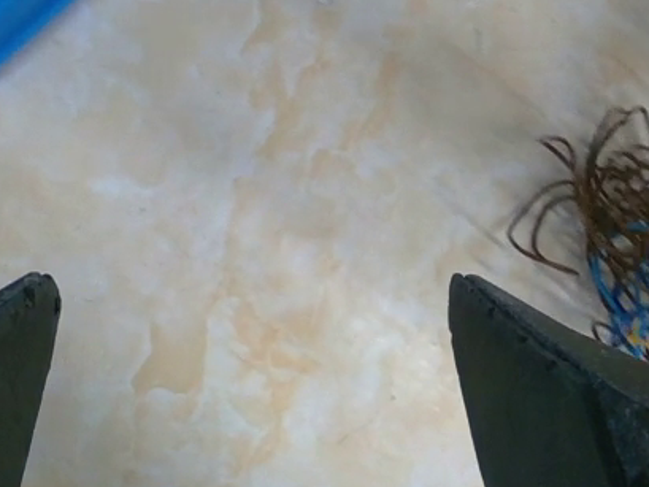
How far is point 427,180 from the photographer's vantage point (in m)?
0.302

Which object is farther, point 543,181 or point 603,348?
point 543,181

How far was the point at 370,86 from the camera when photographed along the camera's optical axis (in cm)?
29.6

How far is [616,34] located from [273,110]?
154 mm

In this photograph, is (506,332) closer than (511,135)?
Yes

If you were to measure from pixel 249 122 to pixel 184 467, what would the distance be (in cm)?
15.1

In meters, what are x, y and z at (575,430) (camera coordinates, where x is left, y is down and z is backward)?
(-0.032, 0.024, -0.095)

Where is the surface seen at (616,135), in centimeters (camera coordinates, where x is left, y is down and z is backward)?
(-12.6, -4.8, -31.1)

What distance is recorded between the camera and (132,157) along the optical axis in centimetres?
28.5

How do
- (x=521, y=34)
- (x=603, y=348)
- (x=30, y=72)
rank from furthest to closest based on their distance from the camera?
(x=521, y=34) → (x=30, y=72) → (x=603, y=348)

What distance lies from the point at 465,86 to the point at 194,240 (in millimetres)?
135

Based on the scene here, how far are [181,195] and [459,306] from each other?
0.561ft

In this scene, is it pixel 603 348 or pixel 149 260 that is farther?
pixel 149 260

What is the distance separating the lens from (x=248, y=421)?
0.982 ft

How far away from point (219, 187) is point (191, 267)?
3.6cm

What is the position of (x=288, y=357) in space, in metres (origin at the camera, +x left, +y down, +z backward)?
(0.017, 0.049, -0.300)

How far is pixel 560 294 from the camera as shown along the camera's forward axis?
12.32 inches

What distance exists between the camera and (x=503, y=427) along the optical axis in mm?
121

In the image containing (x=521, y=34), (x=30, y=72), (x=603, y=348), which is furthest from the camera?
(x=521, y=34)

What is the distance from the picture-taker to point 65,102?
280 mm

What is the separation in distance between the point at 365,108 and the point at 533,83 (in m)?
0.074

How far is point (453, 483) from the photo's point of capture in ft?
1.026

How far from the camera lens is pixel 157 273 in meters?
0.290
